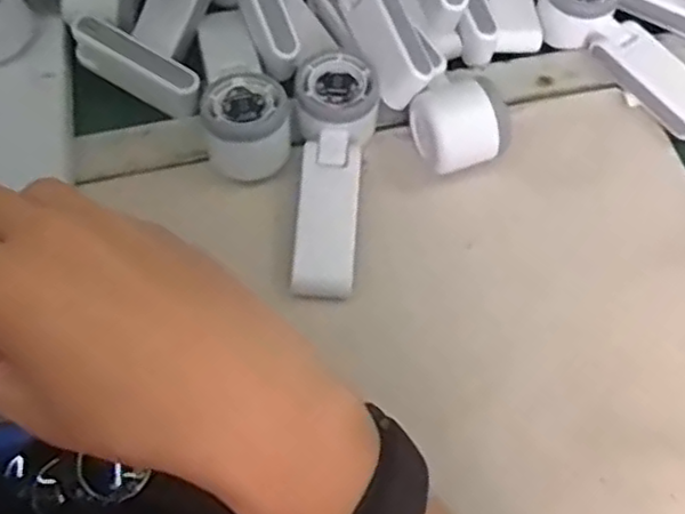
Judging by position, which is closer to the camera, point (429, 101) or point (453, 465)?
point (453, 465)

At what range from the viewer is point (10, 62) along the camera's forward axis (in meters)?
0.548

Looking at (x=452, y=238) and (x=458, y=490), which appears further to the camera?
(x=452, y=238)

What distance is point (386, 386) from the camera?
47.4 centimetres

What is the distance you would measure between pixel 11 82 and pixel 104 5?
0.349ft

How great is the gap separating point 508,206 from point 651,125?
137 mm

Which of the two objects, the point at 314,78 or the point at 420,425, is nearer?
the point at 420,425

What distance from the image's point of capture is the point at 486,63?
1.956 feet

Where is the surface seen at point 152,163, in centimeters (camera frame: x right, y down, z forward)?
(-13.6, -6.7, 54.5)

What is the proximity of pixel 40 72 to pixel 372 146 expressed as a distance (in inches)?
9.61

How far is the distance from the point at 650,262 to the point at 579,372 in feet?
0.315

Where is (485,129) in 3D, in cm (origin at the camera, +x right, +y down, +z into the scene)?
(9.7, -8.6, 50.6)

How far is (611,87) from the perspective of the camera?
23.09 inches

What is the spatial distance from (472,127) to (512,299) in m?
0.117

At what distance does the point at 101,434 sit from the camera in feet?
0.797

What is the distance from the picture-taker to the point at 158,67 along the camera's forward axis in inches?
21.11

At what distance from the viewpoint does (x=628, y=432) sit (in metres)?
0.463

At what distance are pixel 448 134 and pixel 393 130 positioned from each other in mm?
70

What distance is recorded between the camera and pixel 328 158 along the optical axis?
0.509m

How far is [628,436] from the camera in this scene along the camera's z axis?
462 millimetres

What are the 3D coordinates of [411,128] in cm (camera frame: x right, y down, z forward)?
(5.0, -9.3, 54.4)
